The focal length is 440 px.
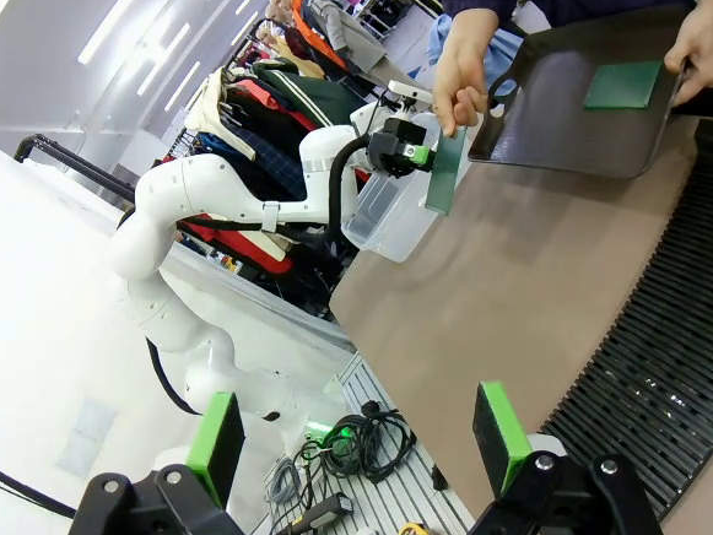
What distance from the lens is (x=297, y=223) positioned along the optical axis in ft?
2.64

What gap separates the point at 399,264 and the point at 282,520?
0.70 meters

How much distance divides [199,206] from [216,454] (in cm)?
63.2

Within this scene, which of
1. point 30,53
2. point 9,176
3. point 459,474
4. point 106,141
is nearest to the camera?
point 459,474

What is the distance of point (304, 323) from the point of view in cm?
231.8

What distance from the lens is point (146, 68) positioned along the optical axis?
427.7 cm

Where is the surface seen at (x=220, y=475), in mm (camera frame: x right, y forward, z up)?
(-41, 118, -62)

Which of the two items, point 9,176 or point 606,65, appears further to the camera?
point 9,176

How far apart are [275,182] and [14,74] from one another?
1696 millimetres

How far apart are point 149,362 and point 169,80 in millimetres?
5445

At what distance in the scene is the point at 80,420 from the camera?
1861 mm

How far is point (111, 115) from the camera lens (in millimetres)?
4084

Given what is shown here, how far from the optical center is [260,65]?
1851 millimetres

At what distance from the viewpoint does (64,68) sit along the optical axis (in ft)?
7.78

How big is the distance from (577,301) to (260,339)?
1735 millimetres

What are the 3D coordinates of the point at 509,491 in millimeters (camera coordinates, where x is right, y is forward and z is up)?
(37, 93, -54)

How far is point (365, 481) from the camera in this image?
0.85m

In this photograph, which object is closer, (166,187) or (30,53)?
(166,187)

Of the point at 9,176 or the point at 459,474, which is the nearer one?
the point at 459,474

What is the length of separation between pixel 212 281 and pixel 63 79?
202.6cm

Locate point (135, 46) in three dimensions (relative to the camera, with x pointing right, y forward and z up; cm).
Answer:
(-210.9, 350.0, 212.9)

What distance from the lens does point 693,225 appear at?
38.2cm

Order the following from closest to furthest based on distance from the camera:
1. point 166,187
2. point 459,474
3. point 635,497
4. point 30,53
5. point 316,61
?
point 635,497 → point 459,474 → point 166,187 → point 30,53 → point 316,61
